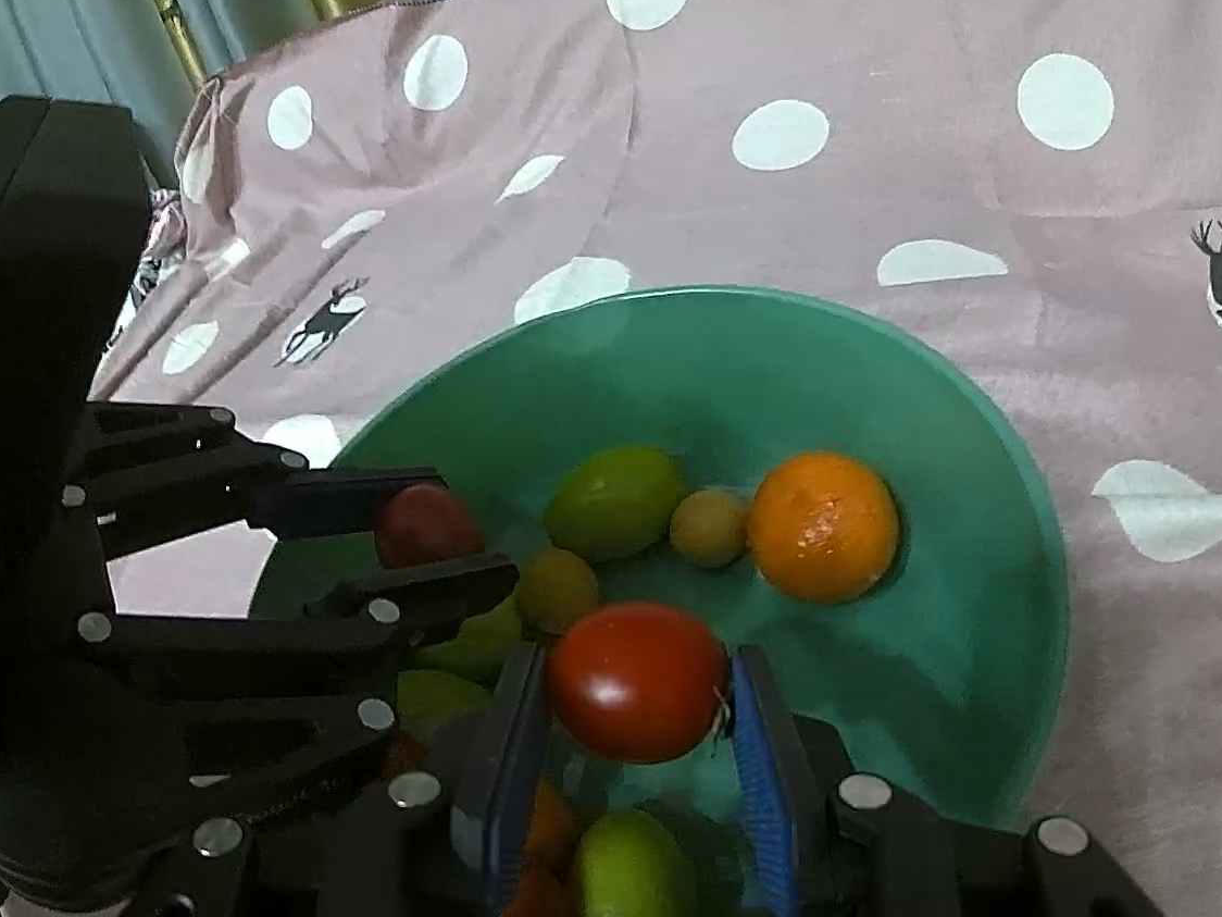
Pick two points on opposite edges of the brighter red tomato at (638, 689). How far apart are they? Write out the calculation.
Actual size ≈ 2.9 cm
Edge pixels: (638, 602), (638, 764)
Size in the image = 764 − 602 = 162 px
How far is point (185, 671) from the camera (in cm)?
9.5
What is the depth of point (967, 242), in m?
0.313
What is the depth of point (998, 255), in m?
0.298
